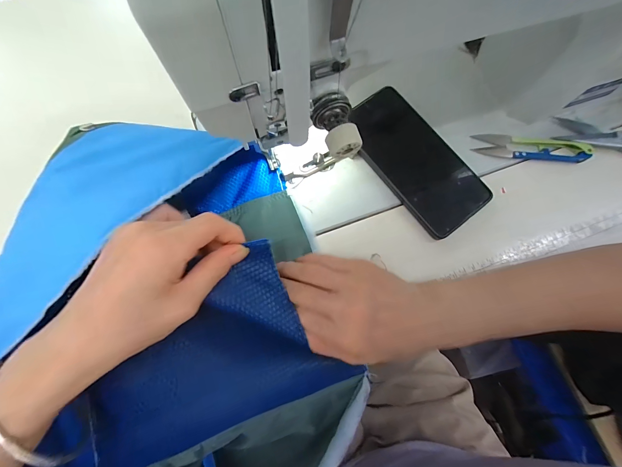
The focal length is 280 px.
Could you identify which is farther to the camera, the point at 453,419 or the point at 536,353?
the point at 536,353

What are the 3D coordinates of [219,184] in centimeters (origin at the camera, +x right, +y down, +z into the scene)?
(-9.2, -5.0, 28.3)

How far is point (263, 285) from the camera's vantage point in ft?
0.734

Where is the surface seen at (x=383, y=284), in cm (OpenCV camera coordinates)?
(5.6, 3.9, 21.4)

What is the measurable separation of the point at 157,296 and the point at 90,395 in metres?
0.096

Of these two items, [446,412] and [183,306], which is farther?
[446,412]

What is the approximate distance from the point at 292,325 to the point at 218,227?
9.7cm

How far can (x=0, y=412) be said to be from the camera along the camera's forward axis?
0.137 meters

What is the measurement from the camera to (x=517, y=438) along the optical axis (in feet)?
2.465

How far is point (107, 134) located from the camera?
23.6cm

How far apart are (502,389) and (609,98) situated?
76.8cm

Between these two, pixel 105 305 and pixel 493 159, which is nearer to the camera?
pixel 105 305

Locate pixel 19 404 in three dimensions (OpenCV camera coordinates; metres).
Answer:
(-0.147, 0.086, 0.141)

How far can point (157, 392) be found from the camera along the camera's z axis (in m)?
0.223

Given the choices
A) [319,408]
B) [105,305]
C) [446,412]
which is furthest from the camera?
[446,412]

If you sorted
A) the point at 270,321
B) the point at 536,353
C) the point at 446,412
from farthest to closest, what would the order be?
1. the point at 536,353
2. the point at 446,412
3. the point at 270,321

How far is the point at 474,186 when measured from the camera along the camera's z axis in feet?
0.929

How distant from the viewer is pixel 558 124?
0.312m

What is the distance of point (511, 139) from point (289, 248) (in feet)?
0.883

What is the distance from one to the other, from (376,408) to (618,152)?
43.6 centimetres

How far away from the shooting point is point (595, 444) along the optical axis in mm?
477

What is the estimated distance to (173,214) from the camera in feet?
0.722

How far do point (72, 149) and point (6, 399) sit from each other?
178mm
